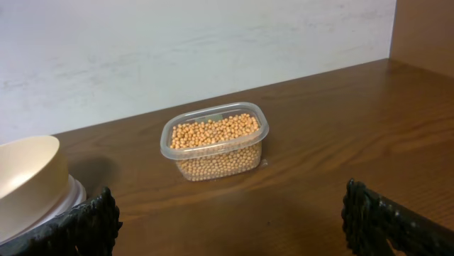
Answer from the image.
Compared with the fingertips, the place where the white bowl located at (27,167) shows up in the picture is higher.
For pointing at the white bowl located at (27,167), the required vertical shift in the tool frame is down.
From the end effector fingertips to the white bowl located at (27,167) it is 40.3 cm.
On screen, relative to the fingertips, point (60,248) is lower.
